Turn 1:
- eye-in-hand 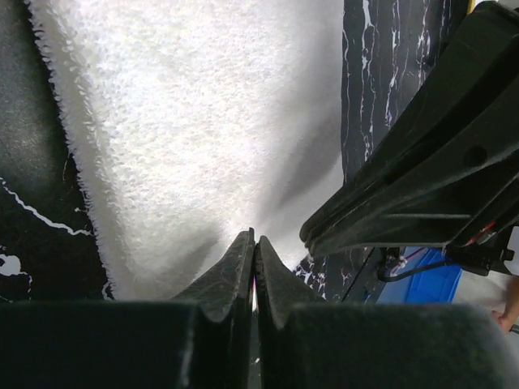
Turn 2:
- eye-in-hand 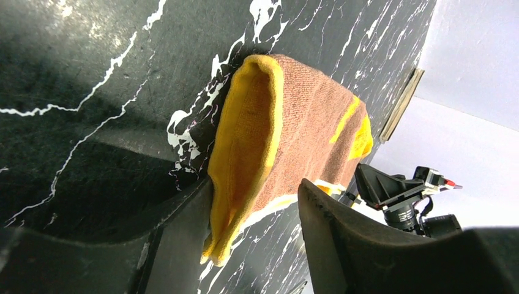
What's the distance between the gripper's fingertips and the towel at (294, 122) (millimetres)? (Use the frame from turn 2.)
62

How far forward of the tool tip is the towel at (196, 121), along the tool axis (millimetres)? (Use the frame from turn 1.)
32

